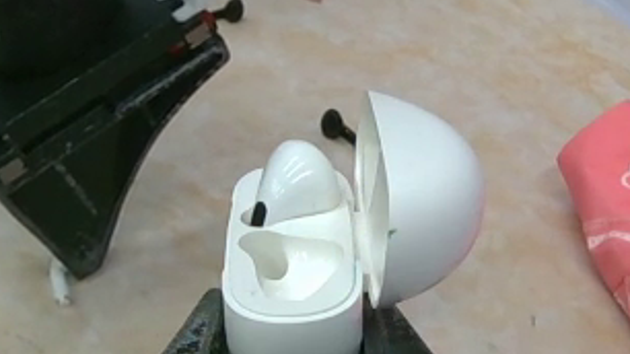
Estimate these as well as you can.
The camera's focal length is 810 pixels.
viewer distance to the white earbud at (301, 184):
13.1 cm
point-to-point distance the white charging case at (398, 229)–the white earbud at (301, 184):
2.8 cm
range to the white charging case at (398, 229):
10.8 cm
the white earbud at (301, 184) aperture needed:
1.3 cm
